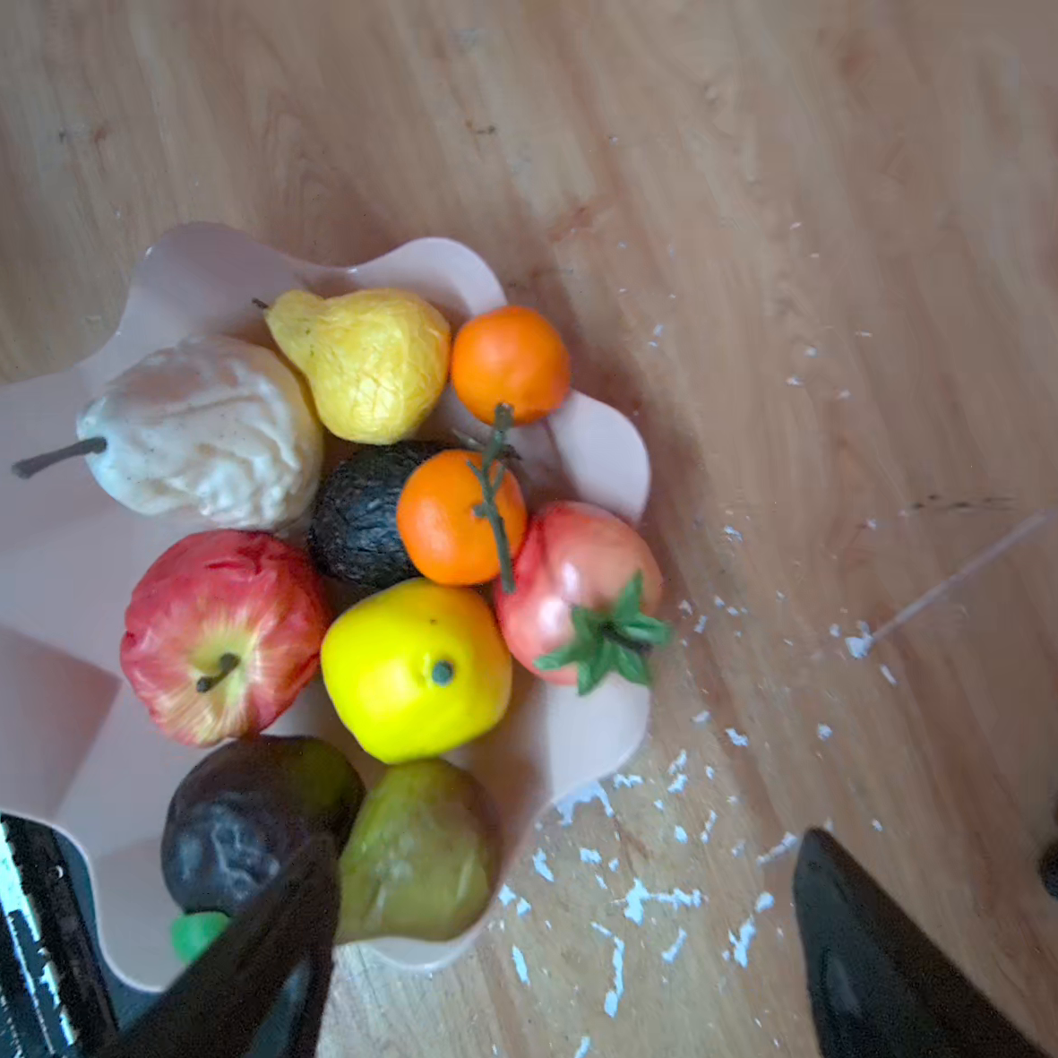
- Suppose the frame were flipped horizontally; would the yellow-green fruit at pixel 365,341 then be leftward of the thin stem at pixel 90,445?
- Yes
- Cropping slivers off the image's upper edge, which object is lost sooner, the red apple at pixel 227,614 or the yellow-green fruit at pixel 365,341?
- The yellow-green fruit
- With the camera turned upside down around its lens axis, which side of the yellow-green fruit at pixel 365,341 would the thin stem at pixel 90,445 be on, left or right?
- Right
